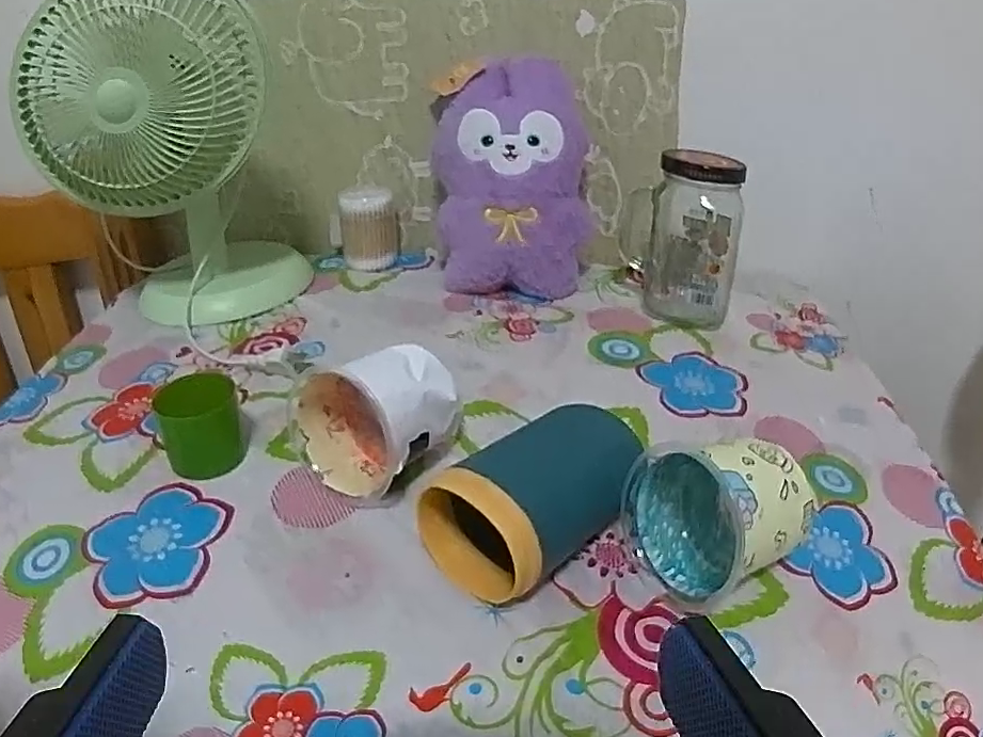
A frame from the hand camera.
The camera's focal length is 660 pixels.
Ranking the green cup at pixel (200, 422) and the green desk fan at pixel (144, 130) by depth, the farther comes out as the green desk fan.
The purple plush at pixel (509, 182) appears at a camera distance of 20.5 in.
The green cup at pixel (200, 422) and the purple plush at pixel (509, 182) sit about 13.1 in from each other.
From the image, the width of the green cup at pixel (200, 422) is estimated at 2.1 in.
